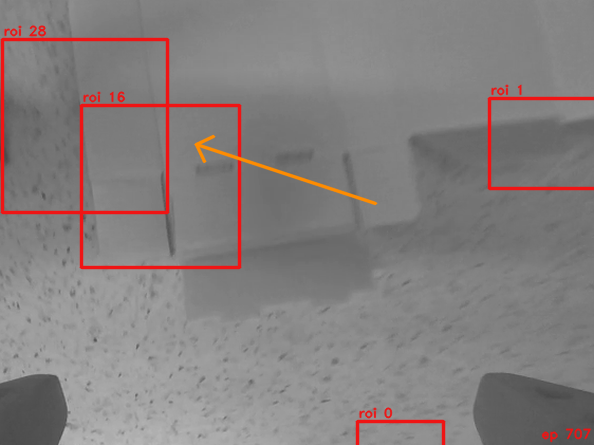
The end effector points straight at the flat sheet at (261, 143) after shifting 0 centimeters left and 2 centimeters up.
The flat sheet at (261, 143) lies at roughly 23 centimeters from the camera.
